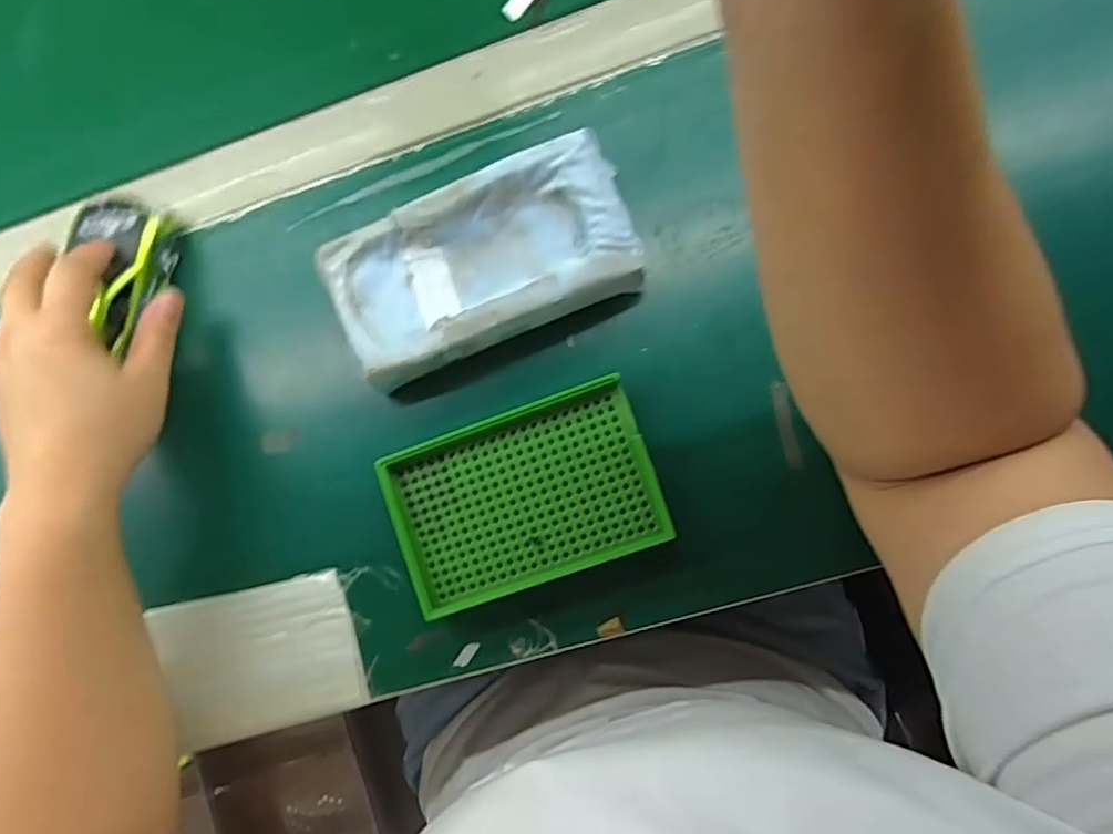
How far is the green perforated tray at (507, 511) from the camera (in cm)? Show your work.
Endpoints: (397, 540), (649, 454)
Physical size ≈ 14.4 cm
Size in pixels = √((649 - 397)² + (540 - 454)²) = 266 px
Focal length ≈ 630 px
Distance from the camera = focal length · physical size / size in pixels = 630 · 14.4 / 266 = 34.1 cm
